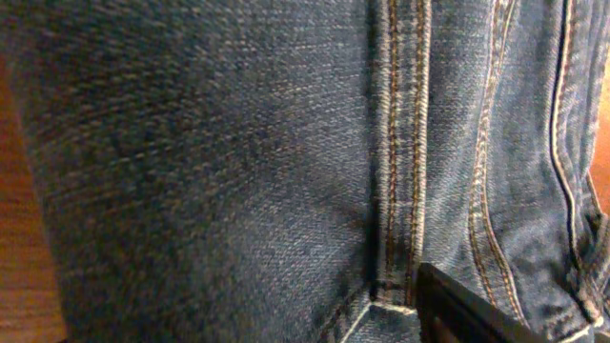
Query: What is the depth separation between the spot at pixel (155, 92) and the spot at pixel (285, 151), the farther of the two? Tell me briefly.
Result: Around 23 millimeters deeper.
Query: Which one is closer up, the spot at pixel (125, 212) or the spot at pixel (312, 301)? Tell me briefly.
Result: The spot at pixel (125, 212) is nearer.
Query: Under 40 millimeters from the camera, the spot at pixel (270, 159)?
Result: no
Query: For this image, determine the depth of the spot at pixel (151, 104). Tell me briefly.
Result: Close to 68 millimeters.
